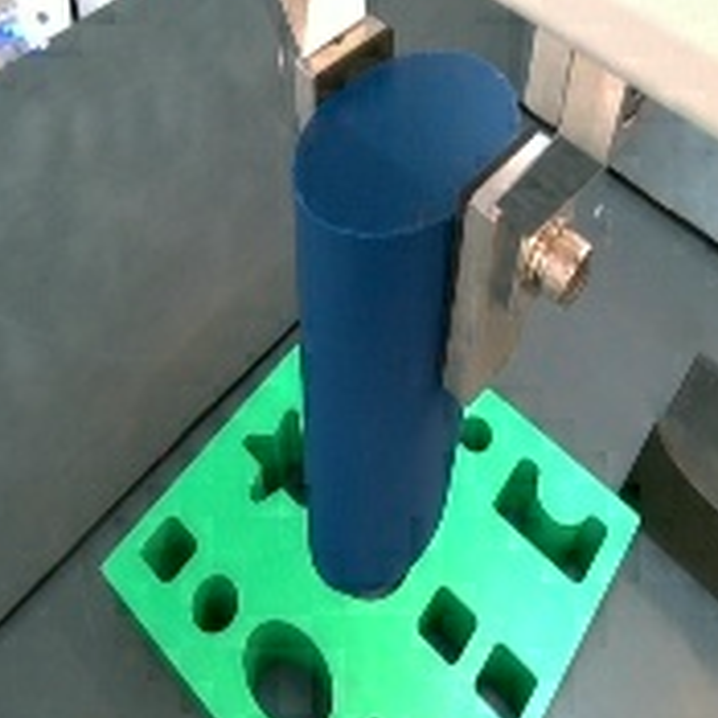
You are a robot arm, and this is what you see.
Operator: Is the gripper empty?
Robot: No, it's holding something.
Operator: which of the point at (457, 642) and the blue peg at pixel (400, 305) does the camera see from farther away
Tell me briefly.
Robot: The point at (457, 642) is farther.
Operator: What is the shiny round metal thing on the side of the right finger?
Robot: It looks like the head of a bolt or screw.
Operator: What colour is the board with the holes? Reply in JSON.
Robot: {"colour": "green"}
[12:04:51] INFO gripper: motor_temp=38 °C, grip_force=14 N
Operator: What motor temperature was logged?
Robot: The logged motor temperature was 38 °C.
